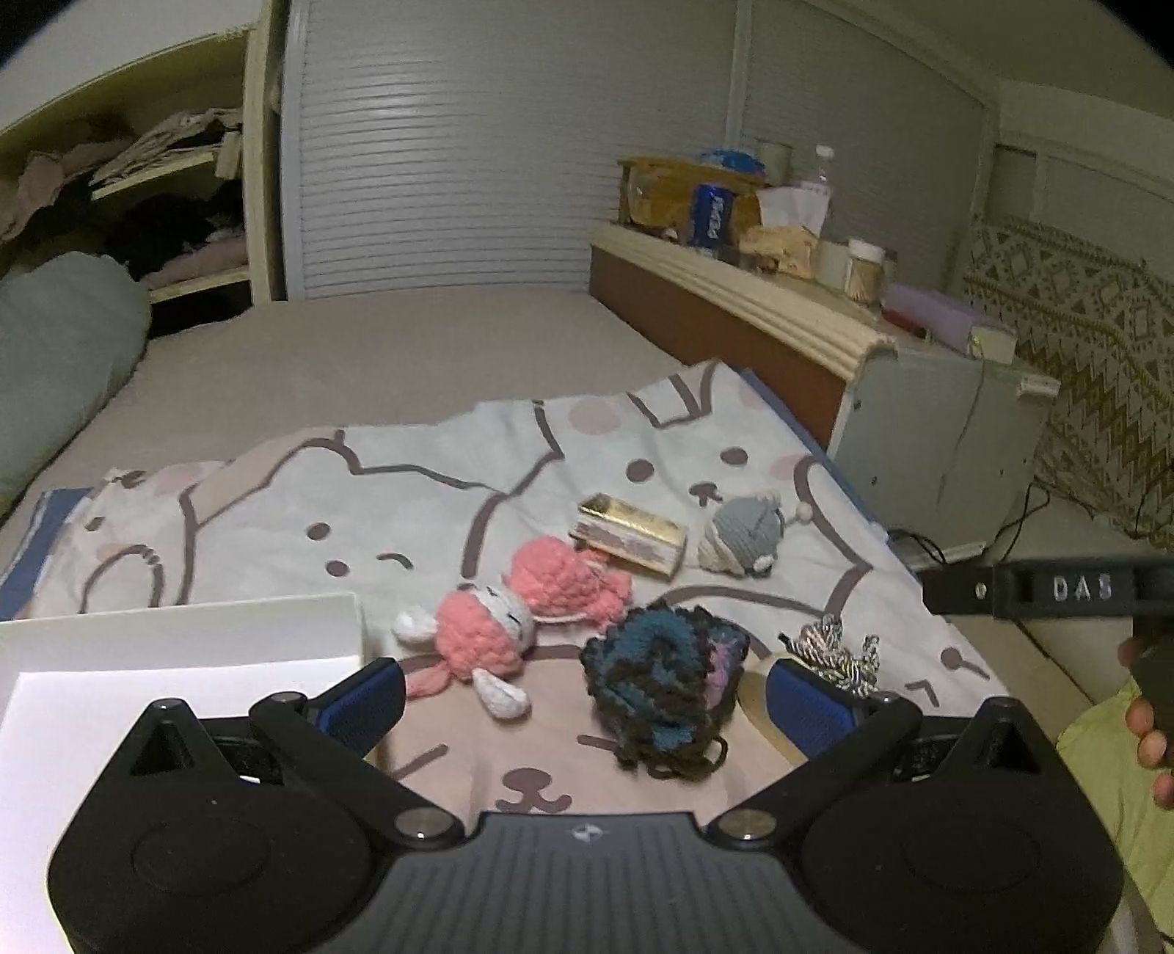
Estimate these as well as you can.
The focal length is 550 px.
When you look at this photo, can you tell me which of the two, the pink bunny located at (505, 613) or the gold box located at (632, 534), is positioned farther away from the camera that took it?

The gold box

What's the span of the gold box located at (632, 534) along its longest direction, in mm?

75mm

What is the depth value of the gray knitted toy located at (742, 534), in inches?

14.0in

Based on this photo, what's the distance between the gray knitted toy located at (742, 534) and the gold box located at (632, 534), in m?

0.073m

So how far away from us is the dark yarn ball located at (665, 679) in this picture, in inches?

9.7in

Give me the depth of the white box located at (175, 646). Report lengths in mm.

261mm

